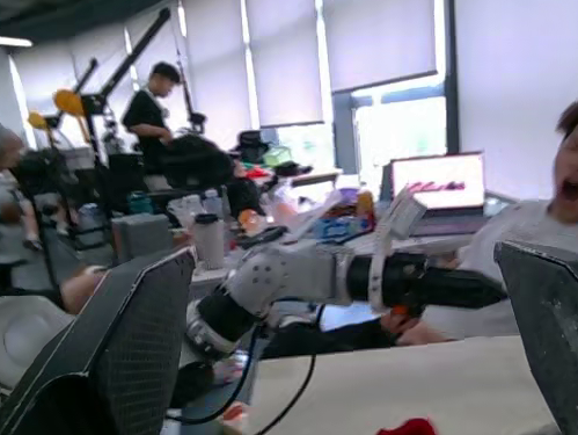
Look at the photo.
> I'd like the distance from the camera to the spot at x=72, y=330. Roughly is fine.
7 centimeters.
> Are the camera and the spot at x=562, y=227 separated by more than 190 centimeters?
No.
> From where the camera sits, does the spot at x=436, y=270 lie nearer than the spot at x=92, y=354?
No.
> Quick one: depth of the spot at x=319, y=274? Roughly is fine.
45 centimeters.
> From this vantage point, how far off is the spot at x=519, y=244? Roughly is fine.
9 centimeters.
